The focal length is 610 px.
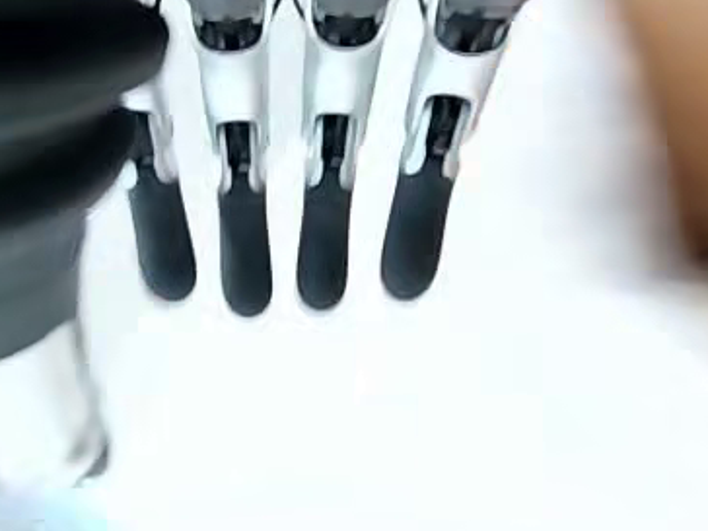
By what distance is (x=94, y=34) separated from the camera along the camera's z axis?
6.6 centimetres

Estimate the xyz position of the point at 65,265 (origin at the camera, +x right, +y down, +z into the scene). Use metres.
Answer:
(-0.056, 0.000, 0.113)

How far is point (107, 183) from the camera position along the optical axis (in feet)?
0.294

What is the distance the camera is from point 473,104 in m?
0.138

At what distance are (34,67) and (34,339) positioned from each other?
8.2cm

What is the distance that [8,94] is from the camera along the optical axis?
60 mm

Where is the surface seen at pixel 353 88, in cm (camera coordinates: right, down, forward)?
(-0.1, -4.1, 14.5)

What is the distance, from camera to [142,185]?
151 mm

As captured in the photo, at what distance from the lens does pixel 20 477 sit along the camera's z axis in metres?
0.160

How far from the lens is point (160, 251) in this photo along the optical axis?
160mm

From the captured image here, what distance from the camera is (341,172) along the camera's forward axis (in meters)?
0.161

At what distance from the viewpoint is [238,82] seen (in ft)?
0.476

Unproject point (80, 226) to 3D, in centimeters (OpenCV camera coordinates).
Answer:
(-4.9, -0.7, 10.4)
